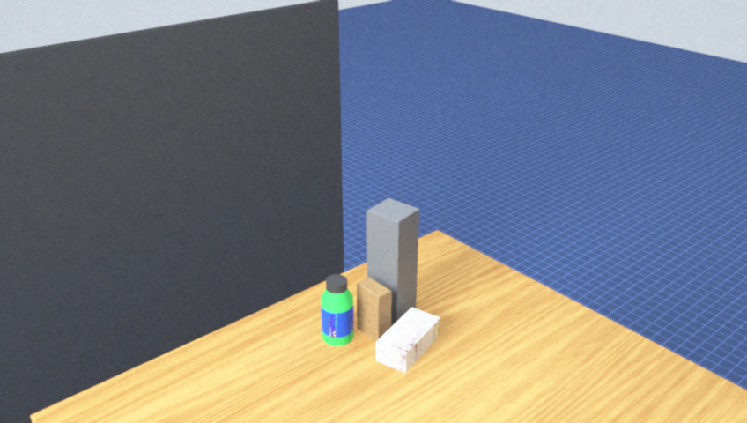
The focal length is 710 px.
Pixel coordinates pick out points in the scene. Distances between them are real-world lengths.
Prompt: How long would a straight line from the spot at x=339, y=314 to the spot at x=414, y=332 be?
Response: 10.7 cm

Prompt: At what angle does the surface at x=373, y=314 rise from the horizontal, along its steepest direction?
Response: 90°

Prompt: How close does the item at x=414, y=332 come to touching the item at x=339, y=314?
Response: 5.3 cm

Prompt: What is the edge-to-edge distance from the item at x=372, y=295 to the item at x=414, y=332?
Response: 1.1 cm

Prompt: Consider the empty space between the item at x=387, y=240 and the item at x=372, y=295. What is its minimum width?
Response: 0.7 cm

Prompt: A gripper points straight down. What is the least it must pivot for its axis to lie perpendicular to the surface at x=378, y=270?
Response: 90°

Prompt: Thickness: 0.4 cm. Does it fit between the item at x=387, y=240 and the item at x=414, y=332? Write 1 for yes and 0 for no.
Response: 1

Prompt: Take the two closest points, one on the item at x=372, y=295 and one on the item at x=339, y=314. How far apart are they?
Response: 0.9 cm

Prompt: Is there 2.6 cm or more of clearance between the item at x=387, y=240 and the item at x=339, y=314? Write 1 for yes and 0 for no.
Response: 1

